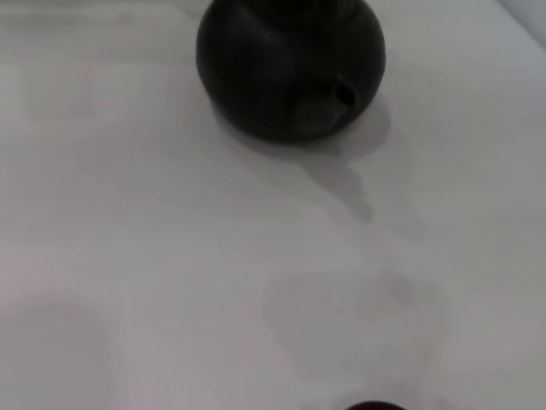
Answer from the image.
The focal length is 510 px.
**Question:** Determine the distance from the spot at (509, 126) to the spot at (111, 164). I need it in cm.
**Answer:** around 31.0 centimeters

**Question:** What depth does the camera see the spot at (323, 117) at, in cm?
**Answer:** around 30.1 centimeters

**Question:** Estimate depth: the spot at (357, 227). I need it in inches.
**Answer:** around 13.2 inches

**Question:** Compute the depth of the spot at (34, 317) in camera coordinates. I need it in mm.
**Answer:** around 268 millimeters

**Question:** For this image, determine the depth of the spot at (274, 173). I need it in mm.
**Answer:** around 358 millimeters

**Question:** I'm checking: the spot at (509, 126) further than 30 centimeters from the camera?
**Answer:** yes

